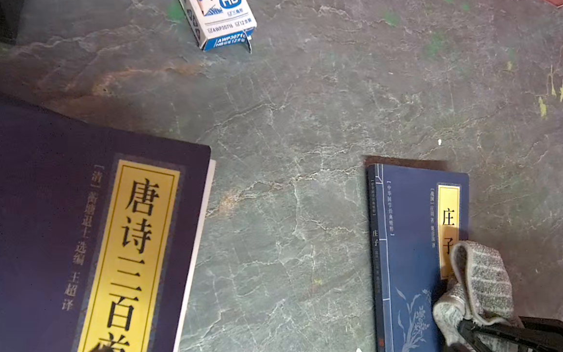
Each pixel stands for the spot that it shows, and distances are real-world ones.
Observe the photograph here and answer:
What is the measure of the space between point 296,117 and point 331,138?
40 mm

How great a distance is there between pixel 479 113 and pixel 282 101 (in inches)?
12.04

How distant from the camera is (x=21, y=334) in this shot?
0.452 feet

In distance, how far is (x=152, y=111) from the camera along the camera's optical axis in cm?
23.2

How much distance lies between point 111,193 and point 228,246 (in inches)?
4.30

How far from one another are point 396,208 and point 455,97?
0.193 meters

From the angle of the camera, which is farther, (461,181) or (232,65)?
(461,181)

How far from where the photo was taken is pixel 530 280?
0.437m

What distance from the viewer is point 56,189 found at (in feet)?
0.486

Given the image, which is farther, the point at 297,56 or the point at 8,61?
the point at 297,56

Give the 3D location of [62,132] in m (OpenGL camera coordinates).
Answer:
(-0.102, 0.019, -0.152)

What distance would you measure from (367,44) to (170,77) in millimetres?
217

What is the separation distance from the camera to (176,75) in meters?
0.244

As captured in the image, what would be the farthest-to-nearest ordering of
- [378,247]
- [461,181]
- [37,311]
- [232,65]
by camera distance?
[461,181] > [378,247] > [232,65] > [37,311]

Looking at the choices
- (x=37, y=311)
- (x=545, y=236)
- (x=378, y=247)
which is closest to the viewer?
(x=37, y=311)

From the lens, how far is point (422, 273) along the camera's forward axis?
322 mm

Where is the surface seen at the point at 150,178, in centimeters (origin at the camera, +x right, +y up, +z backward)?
(-6.0, -0.1, -14.9)

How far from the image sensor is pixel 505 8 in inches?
20.71

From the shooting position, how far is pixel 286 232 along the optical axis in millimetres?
269

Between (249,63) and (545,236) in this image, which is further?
(545,236)

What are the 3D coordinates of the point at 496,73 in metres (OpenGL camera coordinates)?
(0.314, 0.140, -0.478)

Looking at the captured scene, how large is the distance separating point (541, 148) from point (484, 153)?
162 mm

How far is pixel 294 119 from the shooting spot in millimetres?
290
